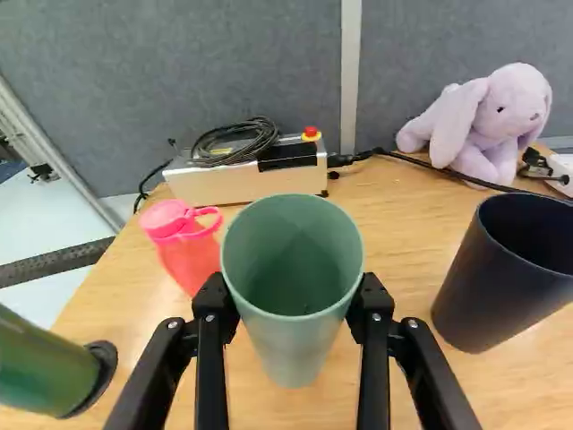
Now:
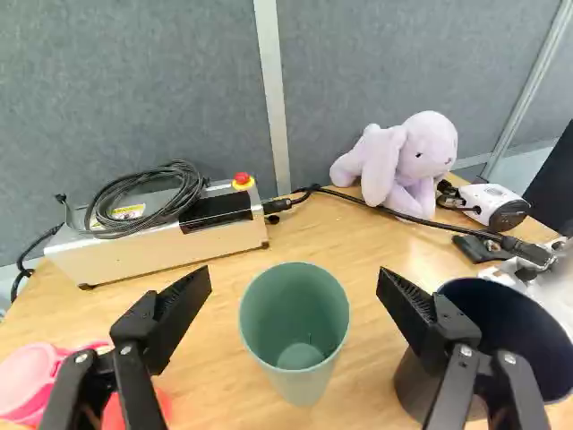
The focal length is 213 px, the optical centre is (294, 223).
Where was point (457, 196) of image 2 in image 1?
[543, 165]
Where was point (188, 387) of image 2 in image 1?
hidden
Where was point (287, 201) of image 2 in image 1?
[349, 157]
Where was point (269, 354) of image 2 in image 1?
[320, 262]
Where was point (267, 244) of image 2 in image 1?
[326, 192]
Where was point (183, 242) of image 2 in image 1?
[259, 179]
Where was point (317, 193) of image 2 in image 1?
[380, 156]
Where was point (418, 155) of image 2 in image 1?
[500, 109]
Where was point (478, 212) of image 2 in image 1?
[565, 183]
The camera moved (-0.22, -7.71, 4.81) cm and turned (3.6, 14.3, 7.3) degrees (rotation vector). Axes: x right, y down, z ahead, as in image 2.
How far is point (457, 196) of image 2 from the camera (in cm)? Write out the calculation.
Match in image 1: (543, 165)
Lens distortion: too large to triangulate
Estimated depth ≈ 46.6 cm
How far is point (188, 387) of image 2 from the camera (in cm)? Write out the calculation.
Match in image 1: hidden, so can't triangulate
Estimated depth ≈ 25.2 cm
